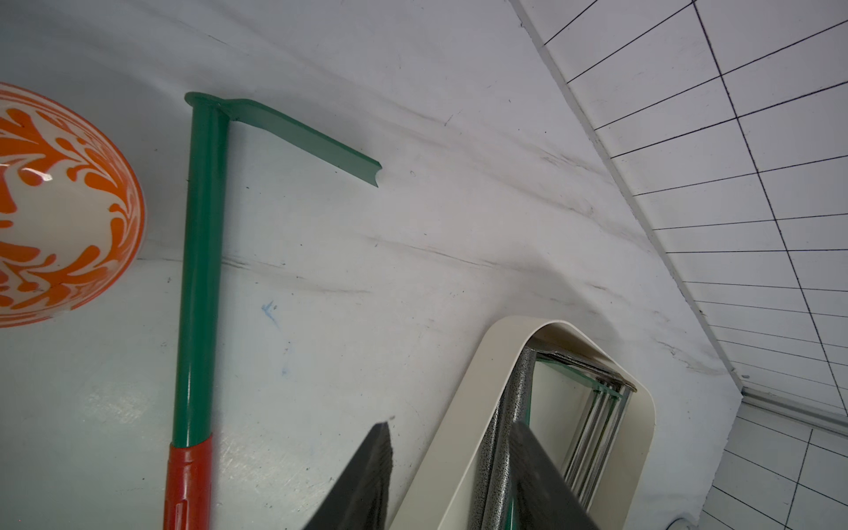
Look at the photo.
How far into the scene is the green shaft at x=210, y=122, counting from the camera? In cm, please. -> 20.6cm.
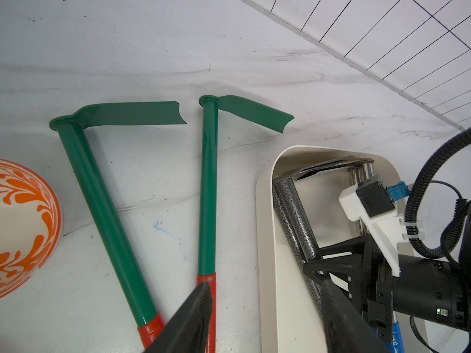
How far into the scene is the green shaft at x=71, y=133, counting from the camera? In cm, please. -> 21.6cm.
